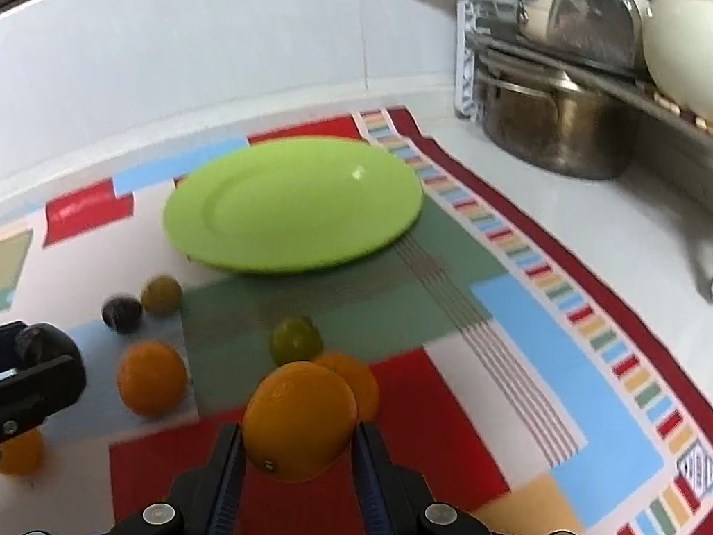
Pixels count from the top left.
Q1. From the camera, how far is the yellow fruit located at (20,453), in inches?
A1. Around 7.6 inches.

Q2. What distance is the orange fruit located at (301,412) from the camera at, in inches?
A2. Around 4.3 inches.

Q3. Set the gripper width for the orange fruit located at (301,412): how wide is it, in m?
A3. Around 0.028 meters.

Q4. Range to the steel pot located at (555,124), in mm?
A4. Around 346 millimeters.

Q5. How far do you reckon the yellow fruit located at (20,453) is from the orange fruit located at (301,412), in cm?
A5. Around 18.3 centimeters.

